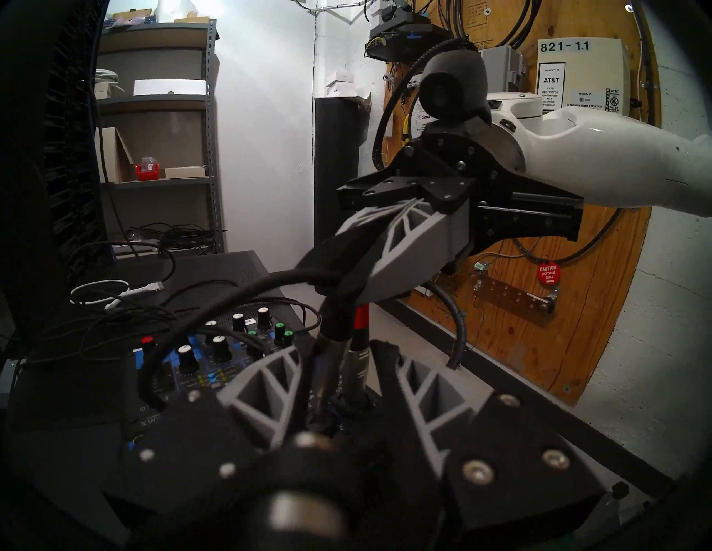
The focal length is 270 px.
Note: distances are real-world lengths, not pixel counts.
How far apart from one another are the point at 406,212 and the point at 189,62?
5.869 ft

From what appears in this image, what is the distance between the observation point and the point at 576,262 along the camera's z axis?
75.6 cm

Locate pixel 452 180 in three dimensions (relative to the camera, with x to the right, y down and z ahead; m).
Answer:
(0.055, -0.052, 0.149)

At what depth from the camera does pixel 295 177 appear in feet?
5.746

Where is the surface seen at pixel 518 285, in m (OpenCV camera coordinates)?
(0.585, 0.044, 0.930)

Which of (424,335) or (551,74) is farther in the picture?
(424,335)

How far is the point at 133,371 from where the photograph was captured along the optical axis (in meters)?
0.185

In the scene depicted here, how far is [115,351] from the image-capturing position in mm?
241

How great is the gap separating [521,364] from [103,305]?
4.019 feet

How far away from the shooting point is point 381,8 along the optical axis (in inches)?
43.96

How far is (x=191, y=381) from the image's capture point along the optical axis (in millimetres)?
182

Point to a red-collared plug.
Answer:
(361,320)

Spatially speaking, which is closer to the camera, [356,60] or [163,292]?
[163,292]

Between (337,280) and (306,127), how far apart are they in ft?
6.102

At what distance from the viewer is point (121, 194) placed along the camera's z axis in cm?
125.4

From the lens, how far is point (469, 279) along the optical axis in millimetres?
1109

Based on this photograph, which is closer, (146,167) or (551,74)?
(551,74)

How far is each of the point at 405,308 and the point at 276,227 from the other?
3.268ft
